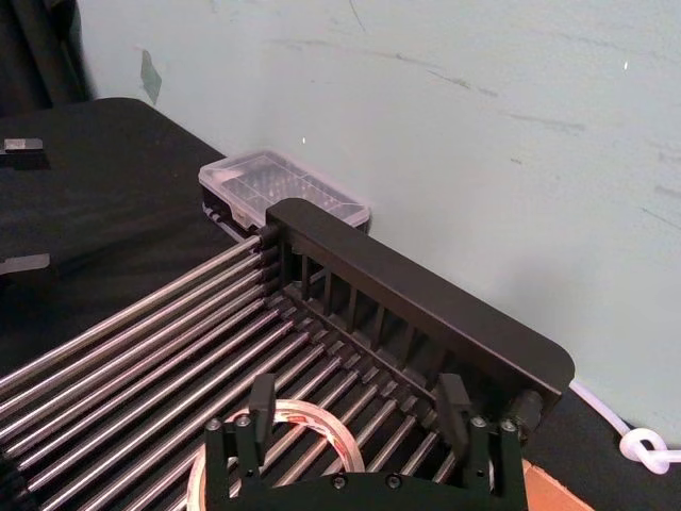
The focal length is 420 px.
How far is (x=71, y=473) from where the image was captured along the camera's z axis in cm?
23.3

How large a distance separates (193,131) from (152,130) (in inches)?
2.27

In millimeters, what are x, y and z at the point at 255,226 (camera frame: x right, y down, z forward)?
(-78, -32, 375)

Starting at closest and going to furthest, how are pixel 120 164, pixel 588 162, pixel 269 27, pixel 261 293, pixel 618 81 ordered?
pixel 618 81 < pixel 588 162 < pixel 261 293 < pixel 269 27 < pixel 120 164

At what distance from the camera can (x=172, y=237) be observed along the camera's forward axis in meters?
0.412

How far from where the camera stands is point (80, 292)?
348 millimetres

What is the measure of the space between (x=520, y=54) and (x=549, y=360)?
17.1cm

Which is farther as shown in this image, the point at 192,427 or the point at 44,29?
the point at 44,29

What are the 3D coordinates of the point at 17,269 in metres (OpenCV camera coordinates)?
(-0.160, 0.004, 0.204)

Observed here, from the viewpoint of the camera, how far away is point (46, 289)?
1.139 feet

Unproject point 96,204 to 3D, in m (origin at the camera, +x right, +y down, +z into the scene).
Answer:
(-0.264, -0.061, 0.445)

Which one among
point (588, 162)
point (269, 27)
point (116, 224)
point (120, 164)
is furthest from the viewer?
point (120, 164)

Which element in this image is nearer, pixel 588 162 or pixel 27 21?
pixel 588 162

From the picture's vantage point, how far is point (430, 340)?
0.258 m

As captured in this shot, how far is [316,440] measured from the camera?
0.258m

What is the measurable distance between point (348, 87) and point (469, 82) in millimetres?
112

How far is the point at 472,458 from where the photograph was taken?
144 mm

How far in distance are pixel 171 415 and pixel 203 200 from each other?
0.238 metres

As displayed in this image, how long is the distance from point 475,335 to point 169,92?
559mm

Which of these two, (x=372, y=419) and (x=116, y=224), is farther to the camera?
(x=116, y=224)

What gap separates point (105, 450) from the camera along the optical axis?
0.800ft

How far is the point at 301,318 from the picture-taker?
0.327m

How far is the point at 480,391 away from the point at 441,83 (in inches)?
7.87
